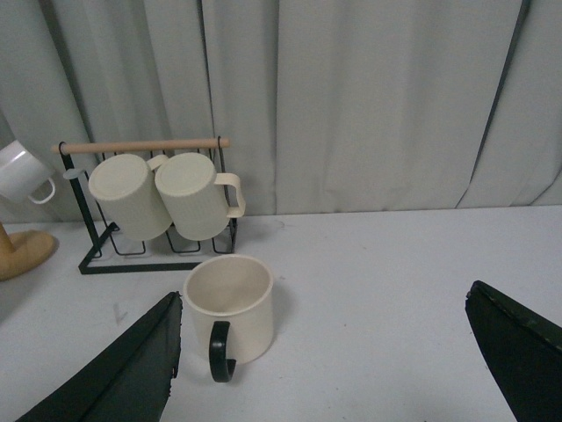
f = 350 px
To push the small white mug seen at (190, 185) off the farther of the photo's left and right edges, which side of it do I poke, left or right?
A. left
B. right
A.
To make more packing room between the gripper and the small white mug seen at (190, 185), which direction should the small white mug seen at (190, 185) be pushed, as seen from the camera, right or left?
A. right
B. left
B.
